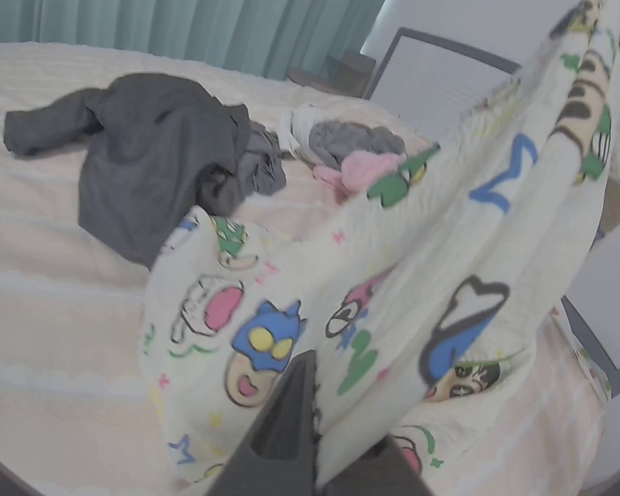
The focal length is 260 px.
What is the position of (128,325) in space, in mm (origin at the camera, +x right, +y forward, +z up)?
(-143, 181, -64)

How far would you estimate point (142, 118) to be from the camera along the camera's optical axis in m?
0.255

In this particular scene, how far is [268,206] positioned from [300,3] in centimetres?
133.0

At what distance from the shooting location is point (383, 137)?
0.471 meters

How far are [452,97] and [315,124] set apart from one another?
2.135 feet

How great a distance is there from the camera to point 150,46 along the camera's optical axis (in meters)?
0.900

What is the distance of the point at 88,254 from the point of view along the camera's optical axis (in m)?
0.199

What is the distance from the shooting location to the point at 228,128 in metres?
0.289

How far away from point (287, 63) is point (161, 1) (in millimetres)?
734

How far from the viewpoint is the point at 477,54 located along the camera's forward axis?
0.645 metres

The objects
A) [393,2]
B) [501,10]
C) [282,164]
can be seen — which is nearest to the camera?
[282,164]

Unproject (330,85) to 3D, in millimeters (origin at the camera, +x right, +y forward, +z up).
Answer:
(107, 1240, 873)

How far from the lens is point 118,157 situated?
0.209 meters

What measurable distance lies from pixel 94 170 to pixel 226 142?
14.0 cm

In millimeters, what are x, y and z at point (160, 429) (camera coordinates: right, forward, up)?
(-101, 144, -125)

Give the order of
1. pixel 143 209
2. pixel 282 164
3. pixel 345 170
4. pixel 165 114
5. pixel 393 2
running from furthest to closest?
pixel 393 2, pixel 282 164, pixel 345 170, pixel 165 114, pixel 143 209

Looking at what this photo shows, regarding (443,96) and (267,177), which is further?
(443,96)

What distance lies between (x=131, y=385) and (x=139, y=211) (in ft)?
0.447

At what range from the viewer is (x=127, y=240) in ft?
0.688

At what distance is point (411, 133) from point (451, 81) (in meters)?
0.378

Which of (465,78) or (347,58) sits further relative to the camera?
(347,58)

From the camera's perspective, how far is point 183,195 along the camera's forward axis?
0.681 ft

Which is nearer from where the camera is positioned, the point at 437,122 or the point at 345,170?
the point at 345,170
